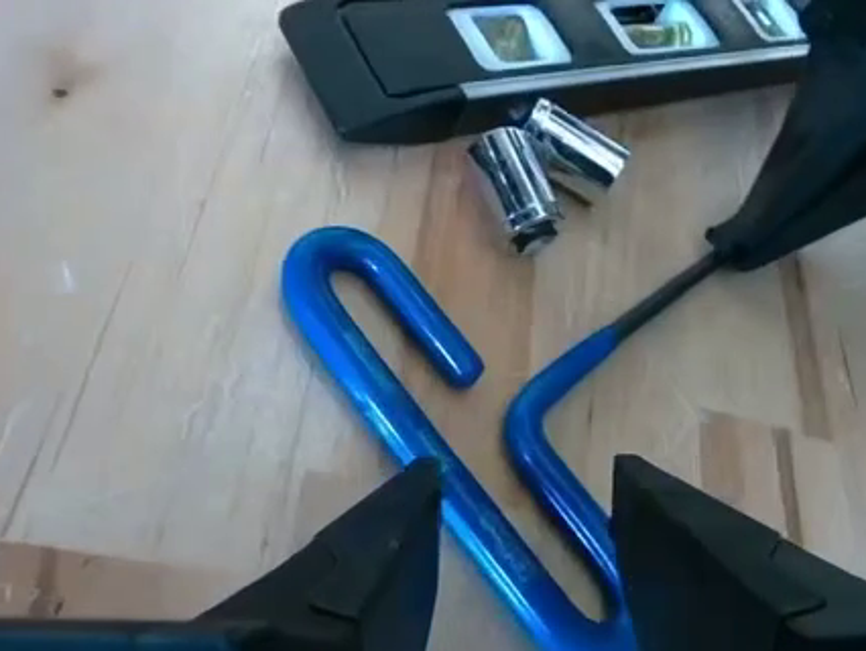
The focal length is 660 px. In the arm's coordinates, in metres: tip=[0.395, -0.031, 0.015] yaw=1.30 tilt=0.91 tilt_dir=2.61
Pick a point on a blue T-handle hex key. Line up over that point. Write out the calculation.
Blue T-handle hex key: at (427, 440)
Where the gripper would land: (499, 517)
Offset right in the image ~ -0.014 m
Offset up in the image ~ 0.013 m
Image right, in the arm's axes = (cos(yaw), sin(yaw)) = (cos(1.30), sin(1.30)) = (0.267, 0.964)
Image up, in the arm's axes = (-sin(yaw), cos(yaw)) = (-0.964, 0.267)
Move = offset right * image right + offset up * image up = -0.014 * (0.267, 0.964) + 0.013 * (-0.964, 0.267) = (-0.016, -0.010) m
New position = tip + move = (0.395, -0.031) + (-0.016, -0.010) = (0.379, -0.041) m
Length of the move = sqrt((-0.016)**2 + (-0.010)**2) = 0.019 m
Lined up before the move (within 0.02 m)? 0.019 < 0.02, so yes
